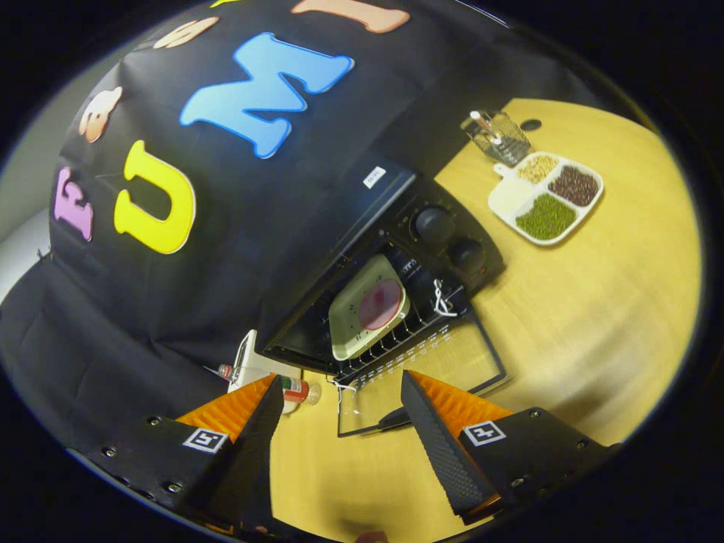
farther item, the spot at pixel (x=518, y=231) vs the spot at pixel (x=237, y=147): spot at pixel (x=237, y=147)
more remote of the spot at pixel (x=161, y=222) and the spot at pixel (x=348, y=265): spot at pixel (x=161, y=222)
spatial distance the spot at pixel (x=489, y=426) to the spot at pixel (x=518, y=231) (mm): 287
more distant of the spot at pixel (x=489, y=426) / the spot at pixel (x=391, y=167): spot at pixel (x=391, y=167)
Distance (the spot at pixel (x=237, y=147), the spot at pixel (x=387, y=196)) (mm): 411
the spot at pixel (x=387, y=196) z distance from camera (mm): 204
